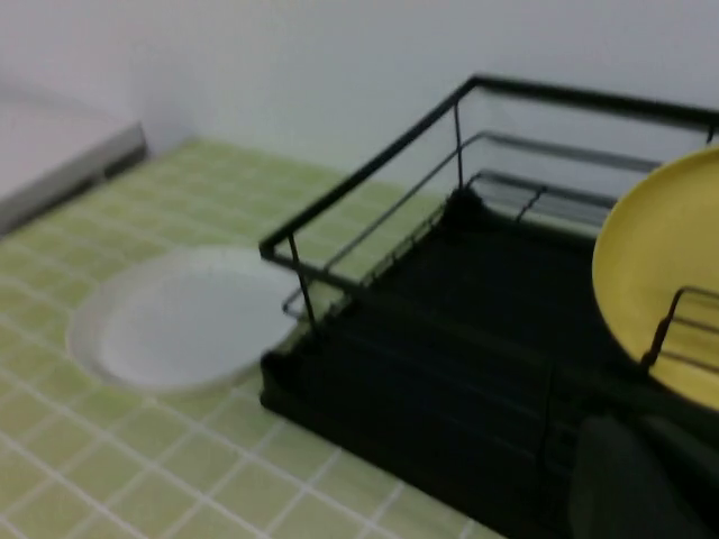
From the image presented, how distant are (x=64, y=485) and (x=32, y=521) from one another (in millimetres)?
27

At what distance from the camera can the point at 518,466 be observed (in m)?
0.396

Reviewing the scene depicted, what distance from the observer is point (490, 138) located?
59.3 cm

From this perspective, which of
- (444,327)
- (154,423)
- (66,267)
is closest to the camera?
(444,327)

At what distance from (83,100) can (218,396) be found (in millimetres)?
544

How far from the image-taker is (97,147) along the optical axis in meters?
0.797

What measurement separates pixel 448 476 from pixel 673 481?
0.990 ft

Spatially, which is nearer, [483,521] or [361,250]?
[483,521]

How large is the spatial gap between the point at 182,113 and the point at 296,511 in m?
0.522

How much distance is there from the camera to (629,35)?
466 millimetres

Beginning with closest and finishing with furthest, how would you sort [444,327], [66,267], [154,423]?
[444,327]
[154,423]
[66,267]

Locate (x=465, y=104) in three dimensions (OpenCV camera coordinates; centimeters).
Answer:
(9.2, -15.3, 58.2)

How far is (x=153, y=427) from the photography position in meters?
0.454

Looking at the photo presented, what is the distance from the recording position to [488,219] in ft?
1.992

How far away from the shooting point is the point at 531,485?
0.384 meters

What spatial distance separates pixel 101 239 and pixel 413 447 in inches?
15.82

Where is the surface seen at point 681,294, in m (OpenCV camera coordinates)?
(0.184, 0.006, 0.392)

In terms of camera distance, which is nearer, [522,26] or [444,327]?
[444,327]

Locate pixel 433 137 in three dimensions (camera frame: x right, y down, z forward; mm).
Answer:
(69, -134, 623)

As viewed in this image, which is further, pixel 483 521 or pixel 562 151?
pixel 562 151

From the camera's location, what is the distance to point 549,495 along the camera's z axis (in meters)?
0.377

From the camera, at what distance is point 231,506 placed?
0.393 metres

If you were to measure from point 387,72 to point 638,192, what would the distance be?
0.925ft
